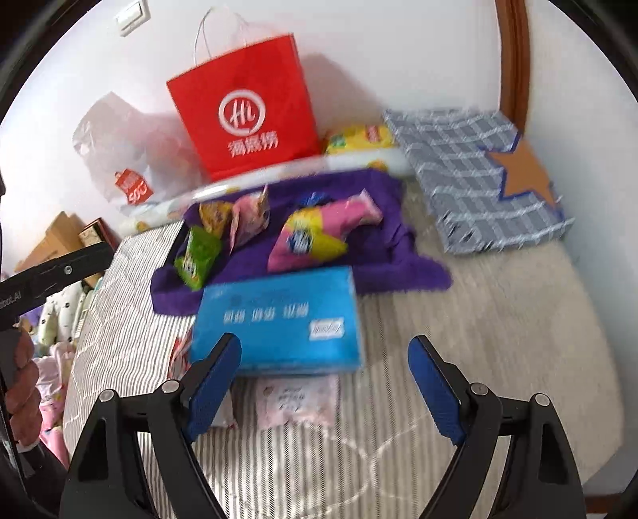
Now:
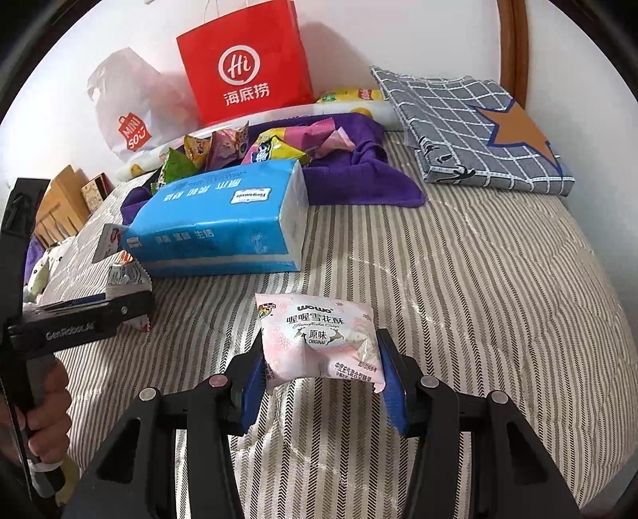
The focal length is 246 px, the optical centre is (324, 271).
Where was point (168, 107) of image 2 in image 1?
[168, 160]
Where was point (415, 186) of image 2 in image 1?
[443, 270]
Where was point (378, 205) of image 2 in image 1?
[414, 290]
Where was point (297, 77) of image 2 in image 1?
[307, 126]
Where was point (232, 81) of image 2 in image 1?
[235, 131]
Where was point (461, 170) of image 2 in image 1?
[480, 247]
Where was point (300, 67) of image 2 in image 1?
[309, 115]
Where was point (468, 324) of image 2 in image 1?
hidden
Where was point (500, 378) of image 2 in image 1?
hidden
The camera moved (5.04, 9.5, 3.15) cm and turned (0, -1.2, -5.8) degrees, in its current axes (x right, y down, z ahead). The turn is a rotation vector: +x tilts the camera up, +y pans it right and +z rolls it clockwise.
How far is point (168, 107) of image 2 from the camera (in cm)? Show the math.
Same point in image 1: (168, 160)
Lens distortion: too large to triangulate
Depth by eye: about 35.3 cm
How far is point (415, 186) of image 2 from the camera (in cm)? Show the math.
Same point in image 1: (443, 270)
Lens distortion: too large to triangulate
Depth by eye: about 21.7 cm
